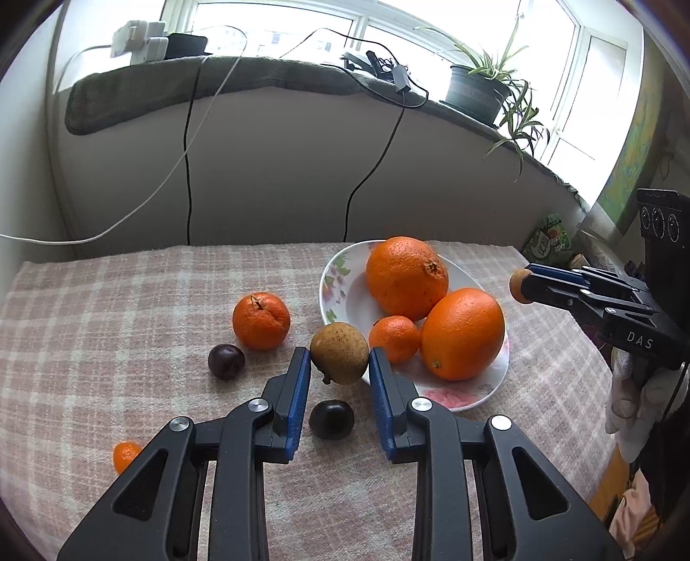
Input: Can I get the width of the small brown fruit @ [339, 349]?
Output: around 0.025 metres
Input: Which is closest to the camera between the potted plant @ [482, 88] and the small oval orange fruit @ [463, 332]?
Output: the small oval orange fruit
